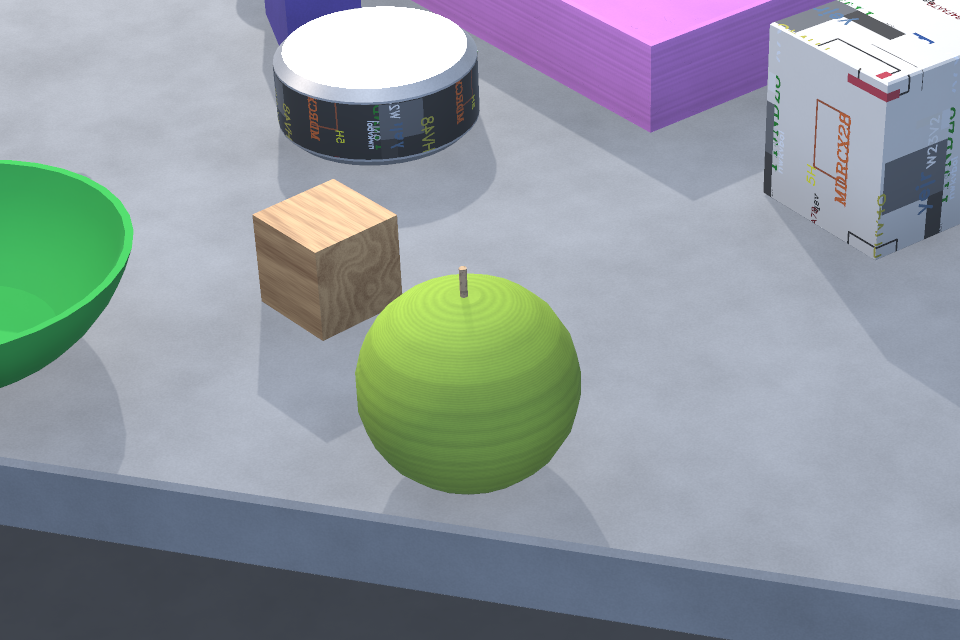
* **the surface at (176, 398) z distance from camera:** 30.2 inches
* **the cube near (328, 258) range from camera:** 30.7 inches
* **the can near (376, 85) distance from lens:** 34.8 inches
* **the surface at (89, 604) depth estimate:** 80.4 inches
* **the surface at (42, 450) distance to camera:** 29.3 inches
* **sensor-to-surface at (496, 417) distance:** 26.6 inches
